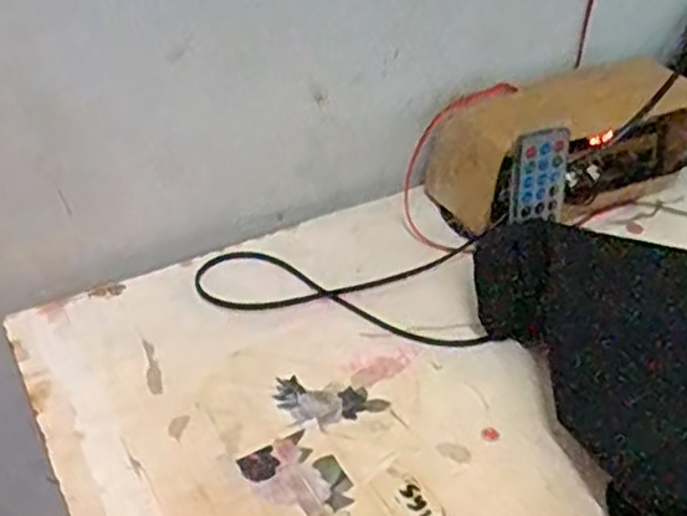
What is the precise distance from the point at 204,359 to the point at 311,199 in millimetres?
153

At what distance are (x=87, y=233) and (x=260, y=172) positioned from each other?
118mm

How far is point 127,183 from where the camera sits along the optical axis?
0.478 metres

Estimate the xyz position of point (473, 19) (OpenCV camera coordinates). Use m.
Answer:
(0.089, -0.164, 0.547)

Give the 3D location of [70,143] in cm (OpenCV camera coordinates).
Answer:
(-15.2, -6.3, 43.4)

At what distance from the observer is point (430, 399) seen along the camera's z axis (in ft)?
1.442

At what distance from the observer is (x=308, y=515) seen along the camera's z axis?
382 mm

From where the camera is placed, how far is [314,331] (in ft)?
1.552

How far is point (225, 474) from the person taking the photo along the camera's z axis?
398mm

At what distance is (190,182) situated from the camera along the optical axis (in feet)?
1.645

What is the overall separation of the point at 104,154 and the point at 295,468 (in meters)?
0.208

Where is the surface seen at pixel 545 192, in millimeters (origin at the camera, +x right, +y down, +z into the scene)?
(131, -43, 518)

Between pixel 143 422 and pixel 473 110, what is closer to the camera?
pixel 143 422

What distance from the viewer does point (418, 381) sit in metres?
0.451

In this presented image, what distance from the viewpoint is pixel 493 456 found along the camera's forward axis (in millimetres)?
412

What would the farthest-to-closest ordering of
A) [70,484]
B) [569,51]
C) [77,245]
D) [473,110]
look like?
[569,51] → [473,110] → [77,245] → [70,484]

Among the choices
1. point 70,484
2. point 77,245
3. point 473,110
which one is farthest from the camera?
point 473,110

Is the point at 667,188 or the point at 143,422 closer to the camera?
the point at 143,422

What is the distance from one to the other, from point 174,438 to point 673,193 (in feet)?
1.322

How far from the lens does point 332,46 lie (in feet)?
1.644

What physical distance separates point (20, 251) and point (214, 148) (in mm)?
133

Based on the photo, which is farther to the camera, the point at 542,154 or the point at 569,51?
the point at 569,51

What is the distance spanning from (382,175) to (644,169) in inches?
7.58
